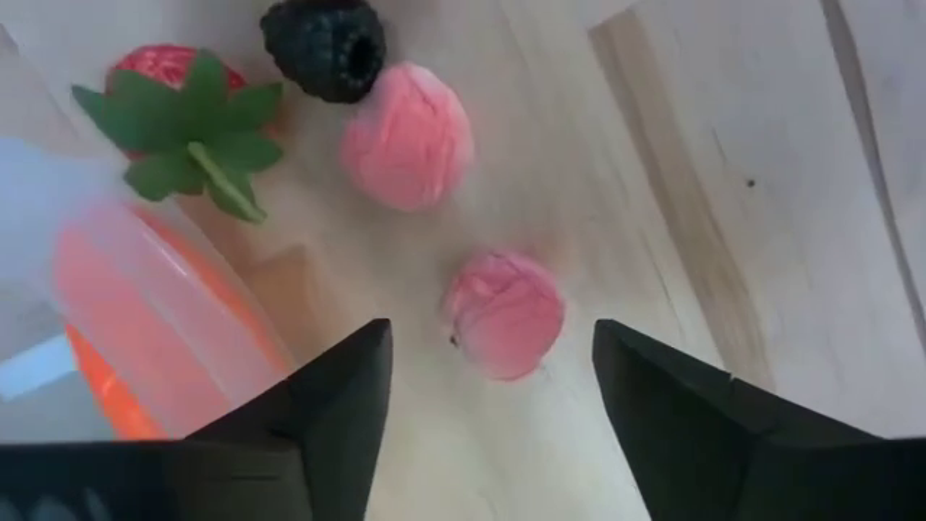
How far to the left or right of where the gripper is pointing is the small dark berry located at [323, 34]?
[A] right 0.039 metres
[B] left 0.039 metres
[B]
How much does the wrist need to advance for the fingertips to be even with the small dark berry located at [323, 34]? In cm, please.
1.0 centimetres
